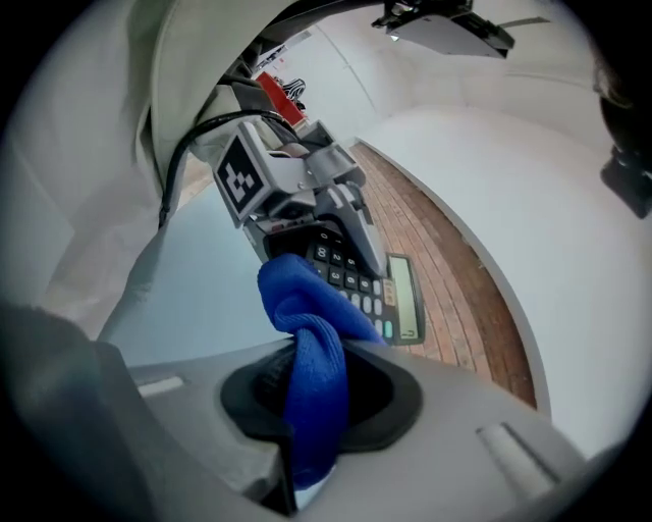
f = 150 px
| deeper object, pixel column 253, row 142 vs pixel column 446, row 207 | Pixel column 446, row 207 |
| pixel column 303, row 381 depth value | 7.3 cm |
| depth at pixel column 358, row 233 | 14.9 cm |
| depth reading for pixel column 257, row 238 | 13.5 cm |
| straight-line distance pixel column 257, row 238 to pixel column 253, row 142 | 8.0 cm |
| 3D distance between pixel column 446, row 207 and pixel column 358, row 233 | 89.4 cm |
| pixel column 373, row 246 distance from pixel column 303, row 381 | 12.9 cm |
